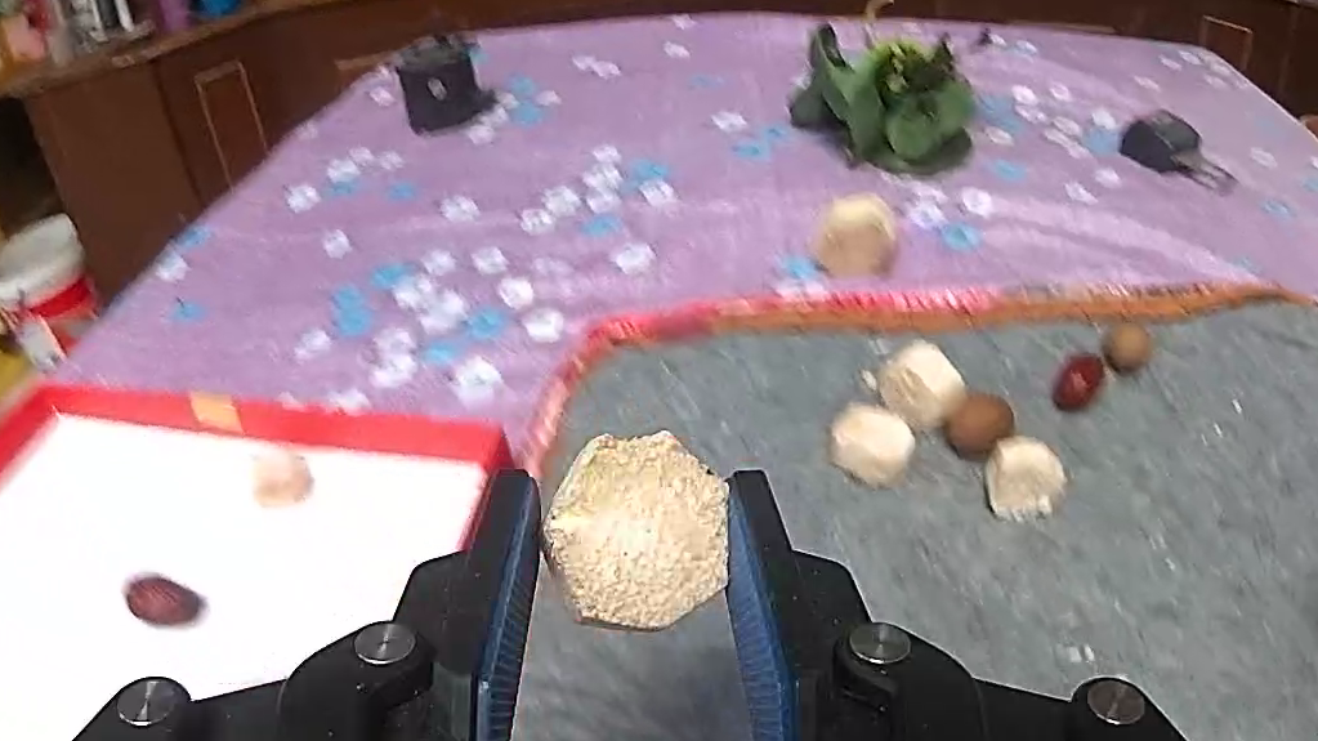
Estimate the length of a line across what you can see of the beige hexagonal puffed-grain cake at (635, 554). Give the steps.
Real size ≈ 2.8 cm
Edge pixels: (635, 437), (635, 630)
Size in the image = 630 - 437 = 193 px
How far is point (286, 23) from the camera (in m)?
1.391
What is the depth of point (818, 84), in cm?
46.3
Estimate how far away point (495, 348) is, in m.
0.358
